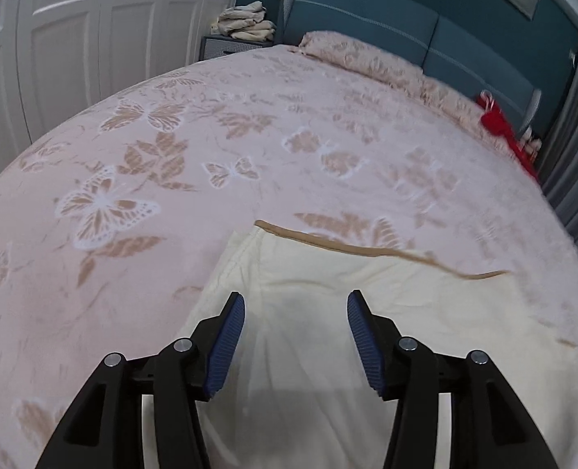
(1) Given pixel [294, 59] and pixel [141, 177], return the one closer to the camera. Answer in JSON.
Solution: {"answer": "pixel [141, 177]"}
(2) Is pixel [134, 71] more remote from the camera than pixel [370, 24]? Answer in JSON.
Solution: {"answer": false}
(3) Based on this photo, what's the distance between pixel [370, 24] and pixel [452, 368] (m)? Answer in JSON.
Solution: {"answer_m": 1.685}
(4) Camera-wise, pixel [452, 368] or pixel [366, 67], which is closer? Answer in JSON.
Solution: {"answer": "pixel [452, 368]"}
